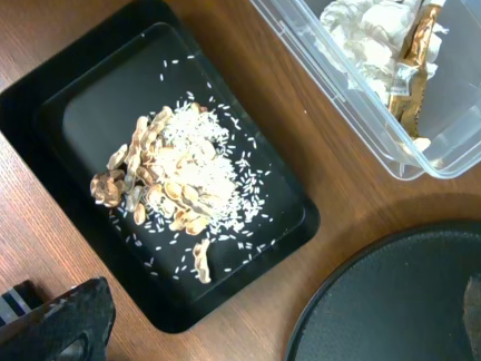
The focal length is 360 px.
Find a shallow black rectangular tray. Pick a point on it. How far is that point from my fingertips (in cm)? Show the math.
Where the fingertips would meet: at (286, 295), depth: about 9.5 cm
Shallow black rectangular tray: at (69, 110), depth: about 35.8 cm
Forward = object depth - fingertip depth = 35.8 - 9.5 = 26.3 cm
Right of the fingertips: about -21.9 cm
Down from the fingertips: about -9.0 cm
Total distance = sqrt(forward^2 + right^2 + down^2) = sqrt(26.3^2 + (-21.9)^2 + (-9.0)^2) = 35.4 cm
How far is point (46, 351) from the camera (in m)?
0.070
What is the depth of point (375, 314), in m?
0.385
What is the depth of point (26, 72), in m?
0.356
